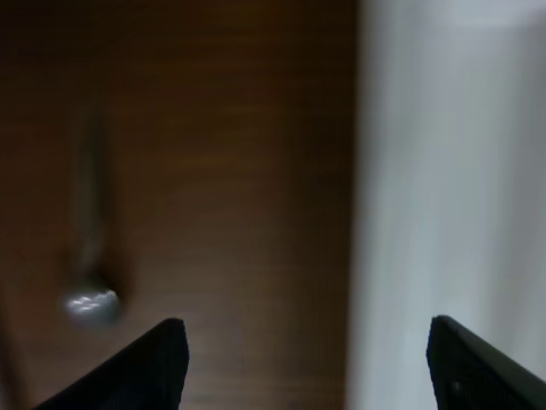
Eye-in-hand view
Could you estimate how far the spot at 371,165 is from the camera?
(A) 34 cm
(B) 16 cm

B

At what distance from the camera does the spot at 543,85 appear?
(A) 9 cm
(B) 14 cm

B

Distance between the spot at 543,85 and the spot at 248,148 please
(A) 13 cm
(B) 26 cm

A

